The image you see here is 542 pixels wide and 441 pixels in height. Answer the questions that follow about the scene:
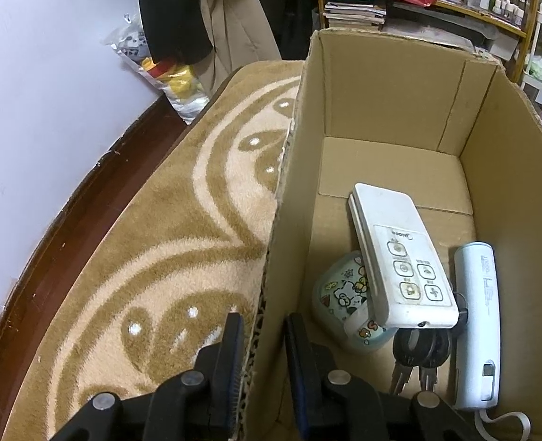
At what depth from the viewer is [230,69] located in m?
0.931

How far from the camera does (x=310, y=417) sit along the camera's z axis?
0.204 feet

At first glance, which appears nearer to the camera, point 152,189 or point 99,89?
point 152,189

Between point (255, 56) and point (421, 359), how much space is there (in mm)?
997

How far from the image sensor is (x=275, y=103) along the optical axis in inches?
13.66

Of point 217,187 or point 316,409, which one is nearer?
point 316,409

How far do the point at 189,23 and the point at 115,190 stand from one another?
0.647 meters

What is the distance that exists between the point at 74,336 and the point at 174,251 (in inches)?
5.18

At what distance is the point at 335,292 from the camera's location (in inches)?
6.36

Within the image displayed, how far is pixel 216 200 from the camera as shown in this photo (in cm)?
27.2

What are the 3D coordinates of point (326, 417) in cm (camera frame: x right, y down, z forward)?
(1.5, 5.0, 6.2)

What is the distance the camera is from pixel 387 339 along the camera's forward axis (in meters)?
0.150

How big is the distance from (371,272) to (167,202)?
0.694ft

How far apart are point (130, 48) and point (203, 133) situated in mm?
693

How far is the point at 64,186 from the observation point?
0.826m

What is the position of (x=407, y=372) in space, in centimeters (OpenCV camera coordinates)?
(8.7, 9.3, 15.0)

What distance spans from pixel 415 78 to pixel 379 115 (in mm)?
49

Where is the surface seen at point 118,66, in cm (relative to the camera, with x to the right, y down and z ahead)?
(-52.8, -55.6, 82.4)

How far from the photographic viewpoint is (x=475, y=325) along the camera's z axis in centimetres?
13.6

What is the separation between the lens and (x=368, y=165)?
9.48 inches

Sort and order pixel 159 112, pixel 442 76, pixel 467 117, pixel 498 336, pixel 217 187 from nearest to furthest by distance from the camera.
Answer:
pixel 498 336
pixel 442 76
pixel 467 117
pixel 217 187
pixel 159 112

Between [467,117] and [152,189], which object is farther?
[152,189]

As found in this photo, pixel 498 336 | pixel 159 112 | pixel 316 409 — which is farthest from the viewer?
pixel 159 112
